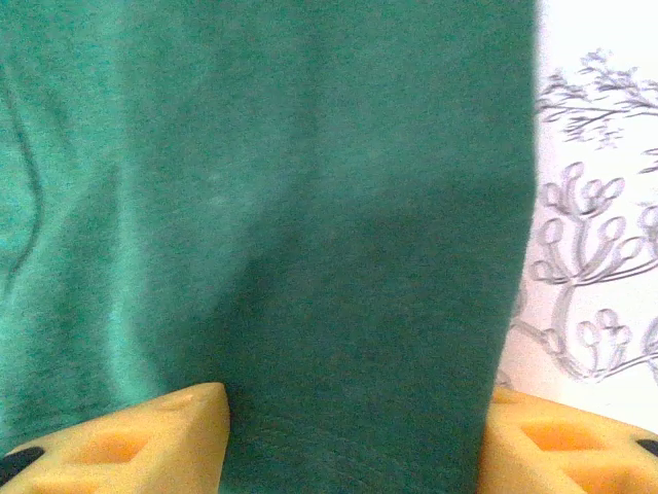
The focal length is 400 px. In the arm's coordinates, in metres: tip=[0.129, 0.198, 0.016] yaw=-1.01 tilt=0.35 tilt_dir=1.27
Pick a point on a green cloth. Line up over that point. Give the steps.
Green cloth: pixel (268, 200)
Going straight down, the gripper lands at: (337, 399)
Error right in the picture ≈ -0.016 m
Error up in the picture ≈ 0.046 m
Picture right, in the arm's axes = (cos(yaw), sin(yaw)) = (cos(-1.01), sin(-1.01)) = (0.532, -0.847)
Picture up, in the arm's axes = (-sin(yaw), cos(yaw)) = (0.847, 0.532)
Move = error right * picture right + error up * picture up = -0.016 * (0.532, -0.847) + 0.046 * (0.847, 0.532) = (0.030, 0.038) m
Goal = tip + move = (0.129, 0.198) + (0.030, 0.038) = (0.159, 0.236) m
Distance to move = sqrt(0.030^2 + 0.038^2) = 0.048 m
Lined up already (within 0.02 m)? 0.048 >= 0.02, so no
